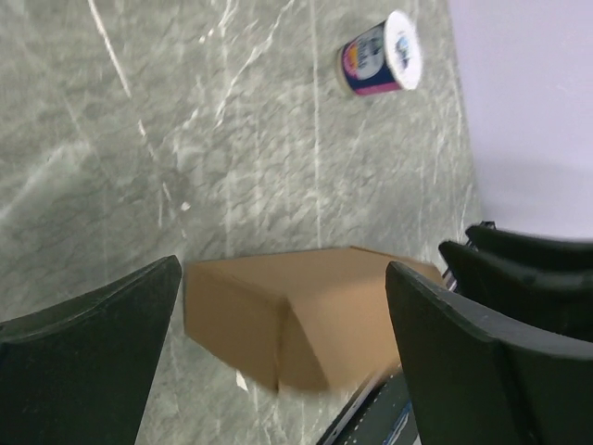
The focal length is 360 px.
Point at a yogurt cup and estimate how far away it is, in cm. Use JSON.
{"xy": [382, 60], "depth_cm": 33.0}
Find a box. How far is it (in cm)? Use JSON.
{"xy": [299, 320], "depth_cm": 17.4}
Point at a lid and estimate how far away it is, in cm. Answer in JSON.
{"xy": [402, 45], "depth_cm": 34.6}
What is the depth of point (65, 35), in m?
0.20
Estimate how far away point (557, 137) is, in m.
0.61
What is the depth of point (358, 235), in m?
0.40
